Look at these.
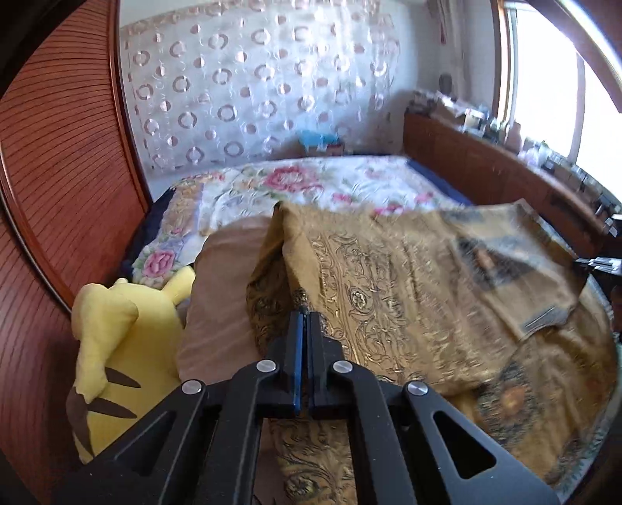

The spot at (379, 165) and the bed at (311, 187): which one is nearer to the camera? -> The bed at (311, 187).
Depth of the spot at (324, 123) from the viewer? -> 172.4 centimetres.
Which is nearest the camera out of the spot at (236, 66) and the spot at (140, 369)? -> The spot at (140, 369).
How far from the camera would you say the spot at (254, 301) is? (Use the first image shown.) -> 17.9 centimetres.
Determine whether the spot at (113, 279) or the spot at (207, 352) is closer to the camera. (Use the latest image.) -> The spot at (207, 352).
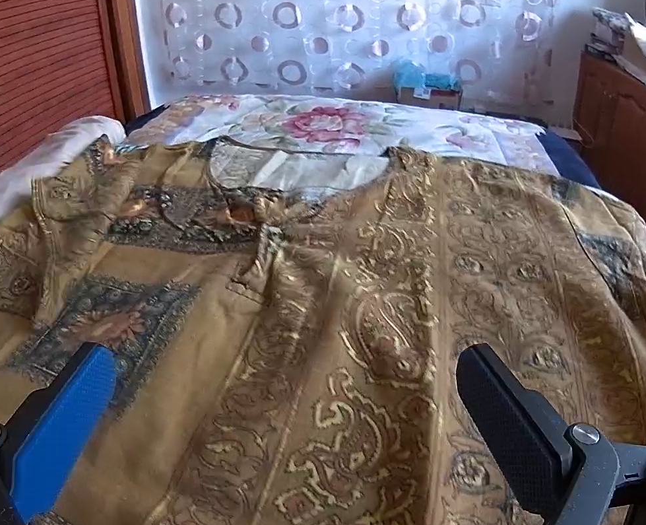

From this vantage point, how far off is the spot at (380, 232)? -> 28.0 centimetres.
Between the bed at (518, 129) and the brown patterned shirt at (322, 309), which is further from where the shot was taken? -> The bed.
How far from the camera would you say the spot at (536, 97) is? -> 174.9 centimetres.
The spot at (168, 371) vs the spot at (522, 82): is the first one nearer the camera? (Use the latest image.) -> Yes.
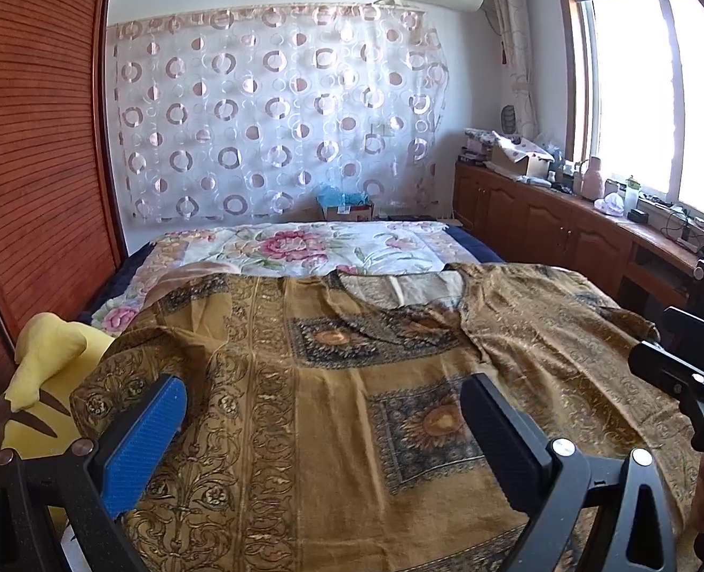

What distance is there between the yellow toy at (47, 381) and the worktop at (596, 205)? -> 186.6 centimetres.
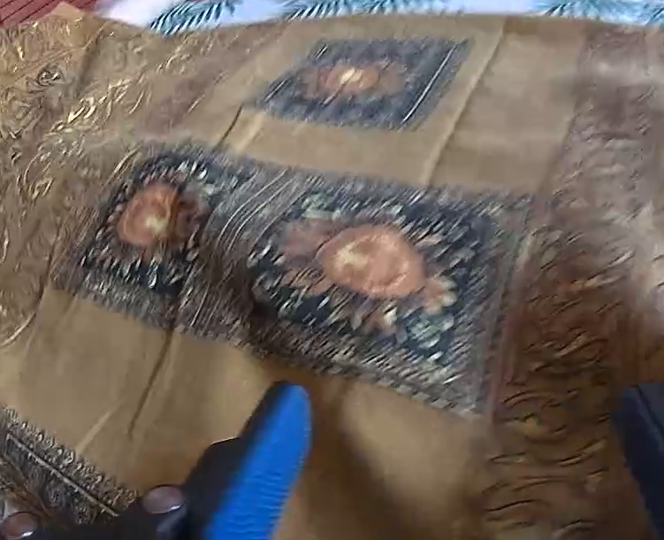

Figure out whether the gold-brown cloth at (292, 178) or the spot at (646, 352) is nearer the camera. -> The spot at (646, 352).
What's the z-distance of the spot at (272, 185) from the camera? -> 18.3 centimetres.
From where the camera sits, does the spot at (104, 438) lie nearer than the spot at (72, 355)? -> Yes.
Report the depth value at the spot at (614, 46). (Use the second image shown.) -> 128.0 centimetres.
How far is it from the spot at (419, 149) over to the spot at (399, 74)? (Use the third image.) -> 52.8 centimetres.
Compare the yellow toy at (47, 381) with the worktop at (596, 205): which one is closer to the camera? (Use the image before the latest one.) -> The yellow toy.
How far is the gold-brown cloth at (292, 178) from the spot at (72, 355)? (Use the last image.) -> 9.4 centimetres.
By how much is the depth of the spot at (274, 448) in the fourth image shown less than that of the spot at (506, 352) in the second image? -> 10.1 centimetres.
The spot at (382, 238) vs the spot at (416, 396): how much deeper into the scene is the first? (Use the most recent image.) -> 3.6 centimetres.
